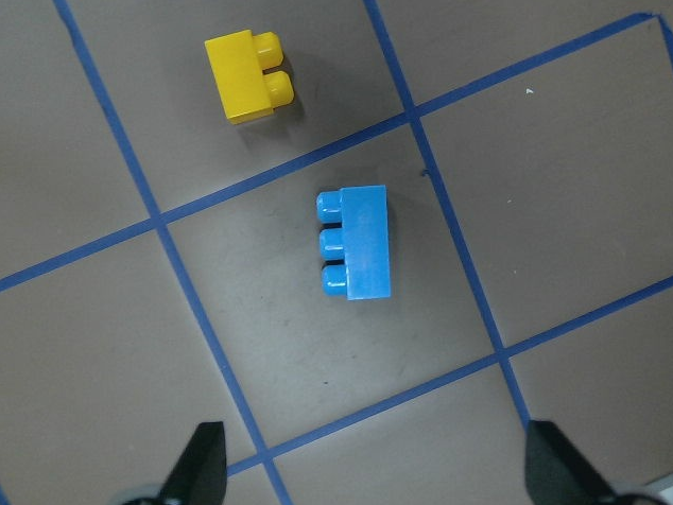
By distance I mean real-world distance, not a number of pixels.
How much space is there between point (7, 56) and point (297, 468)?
440mm

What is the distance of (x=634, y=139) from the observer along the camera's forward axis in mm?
444

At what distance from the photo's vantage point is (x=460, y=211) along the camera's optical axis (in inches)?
17.49

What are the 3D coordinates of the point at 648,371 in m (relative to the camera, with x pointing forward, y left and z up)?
(0.474, -0.304, -0.117)

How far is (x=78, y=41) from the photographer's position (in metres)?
0.409

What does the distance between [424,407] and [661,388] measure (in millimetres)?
237

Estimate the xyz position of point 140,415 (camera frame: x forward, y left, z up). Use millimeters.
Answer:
(451, 179, -149)

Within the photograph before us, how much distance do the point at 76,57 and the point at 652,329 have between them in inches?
22.64

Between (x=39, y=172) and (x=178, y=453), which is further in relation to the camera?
(x=178, y=453)

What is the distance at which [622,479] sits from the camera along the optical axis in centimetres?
48.7

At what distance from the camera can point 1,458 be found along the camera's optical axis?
1.470 ft

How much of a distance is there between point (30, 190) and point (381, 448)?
1.282 feet

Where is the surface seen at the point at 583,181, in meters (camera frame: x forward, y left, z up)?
(0.447, -0.226, 0.065)

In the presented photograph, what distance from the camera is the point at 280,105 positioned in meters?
0.411

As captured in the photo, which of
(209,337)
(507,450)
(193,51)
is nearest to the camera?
(193,51)

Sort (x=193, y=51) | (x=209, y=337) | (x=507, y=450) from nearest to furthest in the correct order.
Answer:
(x=193, y=51)
(x=209, y=337)
(x=507, y=450)

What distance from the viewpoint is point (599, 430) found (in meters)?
0.479

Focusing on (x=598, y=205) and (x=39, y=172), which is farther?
(x=598, y=205)

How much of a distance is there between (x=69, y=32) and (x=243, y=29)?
5.64 inches

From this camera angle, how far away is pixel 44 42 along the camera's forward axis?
407mm

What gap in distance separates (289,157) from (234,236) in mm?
85

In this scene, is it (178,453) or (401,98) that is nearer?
(401,98)

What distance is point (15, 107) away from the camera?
41.2 cm
